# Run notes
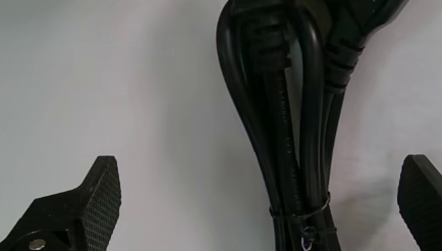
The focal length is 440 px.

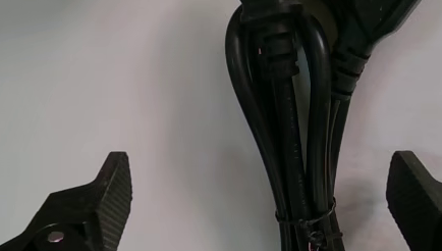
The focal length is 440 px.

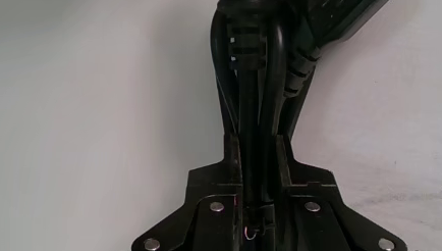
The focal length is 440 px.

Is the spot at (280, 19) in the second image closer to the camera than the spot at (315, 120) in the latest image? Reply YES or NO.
YES.
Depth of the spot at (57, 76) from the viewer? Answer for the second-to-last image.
Roughly 23.2cm.
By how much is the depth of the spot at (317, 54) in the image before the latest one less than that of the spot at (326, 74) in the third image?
3.2cm.
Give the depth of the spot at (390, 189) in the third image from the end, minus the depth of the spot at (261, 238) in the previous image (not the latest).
-3.0cm.
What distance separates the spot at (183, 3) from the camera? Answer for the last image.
Roughly 19.4cm.
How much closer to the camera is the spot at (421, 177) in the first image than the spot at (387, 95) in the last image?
2.7cm.
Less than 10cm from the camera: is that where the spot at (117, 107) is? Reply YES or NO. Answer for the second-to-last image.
NO.
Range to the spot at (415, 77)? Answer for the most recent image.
Roughly 16.0cm.
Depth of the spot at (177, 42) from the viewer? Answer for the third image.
Roughly 19.9cm.
